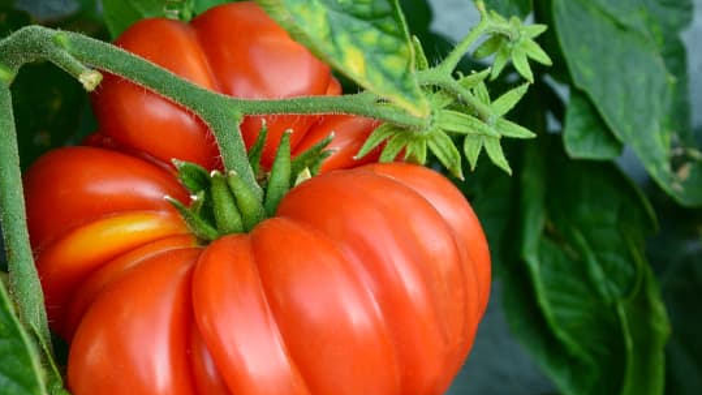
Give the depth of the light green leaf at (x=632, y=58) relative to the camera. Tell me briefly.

51.0 centimeters, roughly.

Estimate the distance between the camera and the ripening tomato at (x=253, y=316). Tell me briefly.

About 35.6 centimeters.

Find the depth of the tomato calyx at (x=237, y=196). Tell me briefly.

Maybe 37.8 centimeters.

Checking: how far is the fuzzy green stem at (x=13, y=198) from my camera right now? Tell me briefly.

Approximately 37.5 centimeters.

